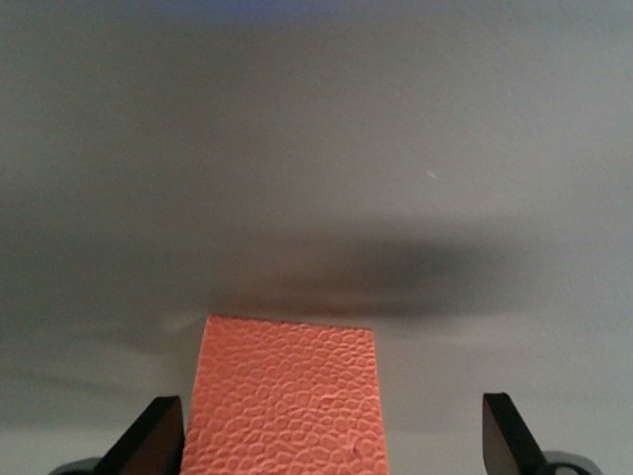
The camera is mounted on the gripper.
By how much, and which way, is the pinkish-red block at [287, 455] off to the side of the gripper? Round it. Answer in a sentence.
The lateral move that lines the hand up with the pinkish-red block at [287, 455] is 1 centimeter to the left.
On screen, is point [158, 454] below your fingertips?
Yes.
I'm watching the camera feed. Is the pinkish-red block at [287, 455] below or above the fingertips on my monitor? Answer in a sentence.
In the frame, the pinkish-red block at [287, 455] is below the fingertips.
